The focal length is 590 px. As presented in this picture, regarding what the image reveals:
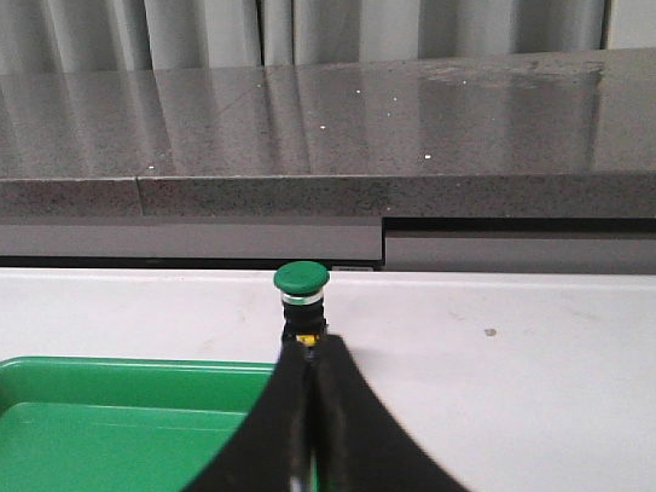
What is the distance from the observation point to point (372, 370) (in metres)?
0.431

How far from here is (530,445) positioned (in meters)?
0.363

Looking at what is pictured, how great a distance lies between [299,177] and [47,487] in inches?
11.66

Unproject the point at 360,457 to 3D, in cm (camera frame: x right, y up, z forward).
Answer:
(0.4, -2.6, 7.5)

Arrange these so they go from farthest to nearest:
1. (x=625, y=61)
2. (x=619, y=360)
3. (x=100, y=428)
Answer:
1. (x=625, y=61)
2. (x=619, y=360)
3. (x=100, y=428)

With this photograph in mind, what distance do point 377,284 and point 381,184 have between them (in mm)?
92

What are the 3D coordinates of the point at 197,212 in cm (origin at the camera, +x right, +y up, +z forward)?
(-12.1, 3.1, 54.6)

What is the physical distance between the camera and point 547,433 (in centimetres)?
37.2

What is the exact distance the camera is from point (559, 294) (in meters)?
0.508

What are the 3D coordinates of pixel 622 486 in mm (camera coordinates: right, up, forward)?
(158, -129, 334)

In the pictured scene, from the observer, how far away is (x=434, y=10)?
42.34 inches

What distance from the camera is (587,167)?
497mm

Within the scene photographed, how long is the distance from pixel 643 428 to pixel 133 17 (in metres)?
1.104

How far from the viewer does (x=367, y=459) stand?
7.4 cm

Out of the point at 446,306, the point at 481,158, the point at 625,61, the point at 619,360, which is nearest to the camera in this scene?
the point at 619,360

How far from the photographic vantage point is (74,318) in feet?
1.687

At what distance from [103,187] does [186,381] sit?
234 mm

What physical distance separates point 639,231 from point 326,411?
0.509m

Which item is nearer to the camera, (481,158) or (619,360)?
(619,360)

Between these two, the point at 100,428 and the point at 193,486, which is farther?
the point at 100,428

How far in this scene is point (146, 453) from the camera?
36.9 centimetres

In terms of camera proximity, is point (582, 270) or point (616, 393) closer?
point (616, 393)
